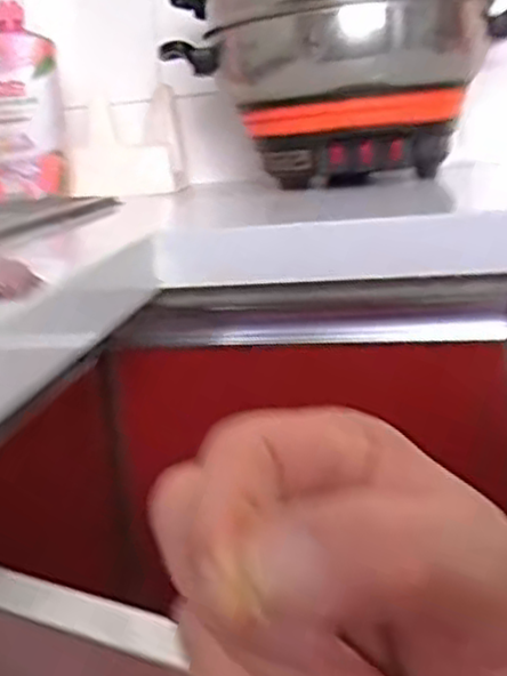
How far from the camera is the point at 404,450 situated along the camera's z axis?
0.822ft

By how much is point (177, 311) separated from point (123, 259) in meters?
0.105

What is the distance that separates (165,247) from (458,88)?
0.402 m

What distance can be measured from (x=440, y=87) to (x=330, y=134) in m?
0.118

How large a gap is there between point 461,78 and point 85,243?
0.482m

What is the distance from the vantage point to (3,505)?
624mm

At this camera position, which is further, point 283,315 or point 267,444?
point 283,315

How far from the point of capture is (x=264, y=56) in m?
0.822

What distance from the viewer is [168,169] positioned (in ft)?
3.300

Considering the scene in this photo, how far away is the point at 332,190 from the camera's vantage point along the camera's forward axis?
0.838m

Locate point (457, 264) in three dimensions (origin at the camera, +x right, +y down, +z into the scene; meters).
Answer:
(0.138, -0.052, 0.581)

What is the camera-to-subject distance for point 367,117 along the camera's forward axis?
0.799m

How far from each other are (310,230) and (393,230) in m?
0.058

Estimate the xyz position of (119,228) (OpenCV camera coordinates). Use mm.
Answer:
(-166, -134, 993)

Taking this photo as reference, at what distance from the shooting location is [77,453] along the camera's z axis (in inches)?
26.95

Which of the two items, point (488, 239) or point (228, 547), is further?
point (488, 239)

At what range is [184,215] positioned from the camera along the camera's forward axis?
3.134 ft

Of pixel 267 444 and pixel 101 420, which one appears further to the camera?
pixel 101 420

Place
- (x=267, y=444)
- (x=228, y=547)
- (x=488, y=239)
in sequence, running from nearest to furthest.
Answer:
(x=228, y=547) < (x=267, y=444) < (x=488, y=239)

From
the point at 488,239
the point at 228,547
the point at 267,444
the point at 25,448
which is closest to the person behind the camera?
the point at 228,547

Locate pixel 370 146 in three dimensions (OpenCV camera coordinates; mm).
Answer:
(115, -189, 805)

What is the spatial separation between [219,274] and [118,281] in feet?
0.251

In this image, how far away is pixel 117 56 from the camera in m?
1.075
